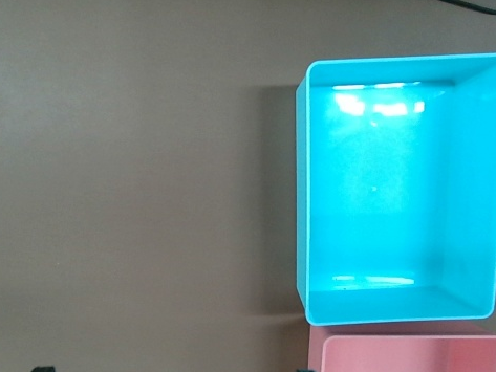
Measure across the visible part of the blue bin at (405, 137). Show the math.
True span ≈ 31.7 cm
Opposite edges: (406, 58), (406, 320)
Apparent span = 320 − 58 = 262 px
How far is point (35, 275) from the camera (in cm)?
60.3
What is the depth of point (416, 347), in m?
0.621
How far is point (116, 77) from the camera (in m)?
0.550
